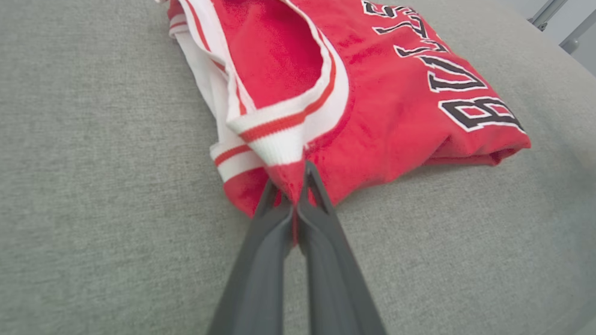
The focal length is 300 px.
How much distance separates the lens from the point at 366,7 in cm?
22.2

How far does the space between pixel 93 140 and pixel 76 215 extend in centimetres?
3.7

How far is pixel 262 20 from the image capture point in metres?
0.164

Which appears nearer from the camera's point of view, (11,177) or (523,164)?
(11,177)

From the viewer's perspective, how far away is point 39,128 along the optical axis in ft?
0.444

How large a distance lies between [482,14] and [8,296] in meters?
0.543

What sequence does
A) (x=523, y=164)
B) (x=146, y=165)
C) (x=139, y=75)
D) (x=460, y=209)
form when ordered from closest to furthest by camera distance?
(x=146, y=165) → (x=139, y=75) → (x=460, y=209) → (x=523, y=164)

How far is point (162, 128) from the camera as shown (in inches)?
6.02

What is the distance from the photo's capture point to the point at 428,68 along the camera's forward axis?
0.185 metres

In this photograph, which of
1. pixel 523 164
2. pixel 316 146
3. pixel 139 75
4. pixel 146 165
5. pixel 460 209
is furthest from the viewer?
pixel 523 164

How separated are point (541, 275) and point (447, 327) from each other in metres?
0.086

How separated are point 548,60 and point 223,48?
0.453 metres

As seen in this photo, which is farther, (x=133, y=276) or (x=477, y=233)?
(x=477, y=233)

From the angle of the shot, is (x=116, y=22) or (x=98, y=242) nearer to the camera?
(x=98, y=242)

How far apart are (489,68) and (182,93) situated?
30.3 centimetres

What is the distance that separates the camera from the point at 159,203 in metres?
0.136

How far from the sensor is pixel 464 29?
33.7 cm

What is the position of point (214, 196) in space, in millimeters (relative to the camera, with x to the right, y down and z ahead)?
(-41, 14, 145)

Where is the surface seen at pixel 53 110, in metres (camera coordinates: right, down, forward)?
(-0.120, -0.028, 0.141)

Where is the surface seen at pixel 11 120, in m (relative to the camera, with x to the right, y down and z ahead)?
(-0.135, -0.022, 0.133)

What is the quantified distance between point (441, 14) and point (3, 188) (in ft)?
1.386

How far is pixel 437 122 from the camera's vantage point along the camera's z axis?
0.535 ft

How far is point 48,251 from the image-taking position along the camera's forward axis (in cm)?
11.6
